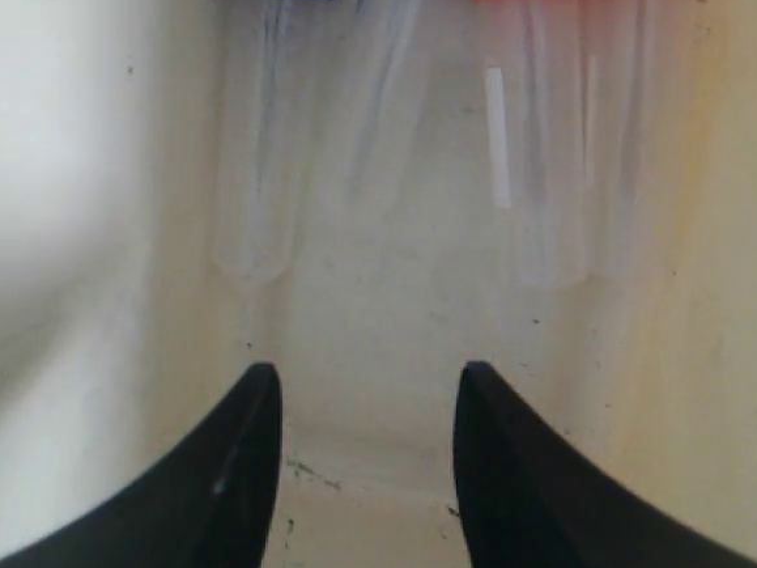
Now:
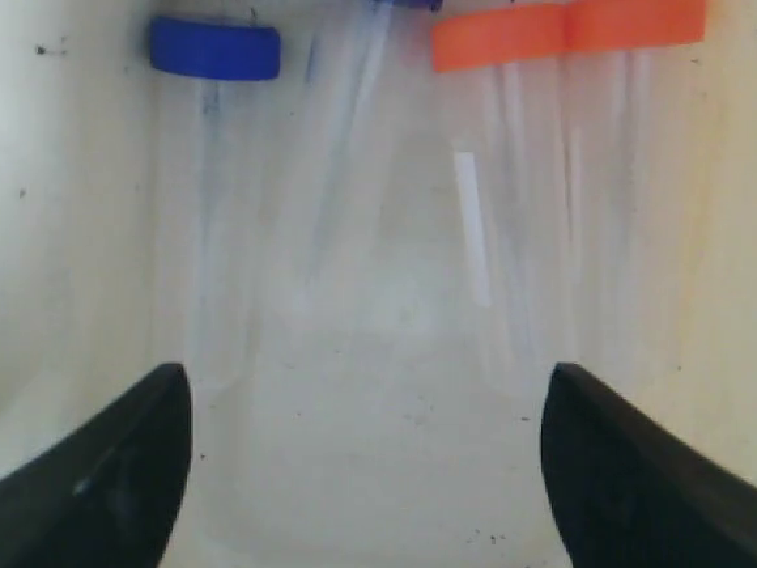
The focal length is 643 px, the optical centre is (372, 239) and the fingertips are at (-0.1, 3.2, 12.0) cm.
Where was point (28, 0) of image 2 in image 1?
out of view
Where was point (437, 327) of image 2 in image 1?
[462, 234]
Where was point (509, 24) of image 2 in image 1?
out of view
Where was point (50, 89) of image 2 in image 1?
out of view
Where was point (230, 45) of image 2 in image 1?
out of view
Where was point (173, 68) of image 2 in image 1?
out of view
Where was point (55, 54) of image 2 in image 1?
out of view
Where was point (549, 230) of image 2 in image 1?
[565, 149]
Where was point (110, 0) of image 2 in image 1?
out of view
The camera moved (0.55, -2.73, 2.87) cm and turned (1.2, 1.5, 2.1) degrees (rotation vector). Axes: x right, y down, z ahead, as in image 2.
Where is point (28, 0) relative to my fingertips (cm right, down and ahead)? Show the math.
Same point in image 1: out of view, so can't triangulate
Depth ≈ 12.6 cm
Right of the camera = (x − centre x) × depth / focal length = (28 − 372) × 12.6 / 643 = -6.7 cm
Down from the camera = (y − centre y) × depth / focal length = (0 − 239) × 12.6 / 643 = -4.7 cm
Offset = (right, down, depth) − fingertips = (-6.7, -4.7, 12.6) − (-0.1, 3.2, 12.0) = (-6.6, -7.9, 0.6) cm
Between the fingers? no
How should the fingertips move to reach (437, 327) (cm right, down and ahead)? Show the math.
Same point in image 1: (462, 234)
Lens distortion: small
With the camera's turn undone = (462, 234) rotated by (-1.2, -1.5, -2.1) degrees = (445, 244)
Disparity in y = 244 − 327 = -83 px
Pixels from centre = 244 − 239 = 5 px
Depth = (focal length × move down − pixels from centre × move ahead) / disparity = (643 × (-2.73) − 5 × 2.87) / (-83) = (-1755.39 − 14.35) / (-83) = -1769.74 / (-83) = 21.3 cm
Right of the camera = (x − centre x) × depth / focal length = (437 − 372) × 21.3 / 643 = 2.2 cm
Down from the camera = (y − centre y) × depth / focal length = (327 − 239) × 21.3 / 643 = 2.9 cm
Offset = (right, down, depth) − fingertips = (2.2, 2.9, 21.3) − (-0.1, 3.2, 12.0) = (2.3, -0.3, 9.3) cm
Between the fingers? no
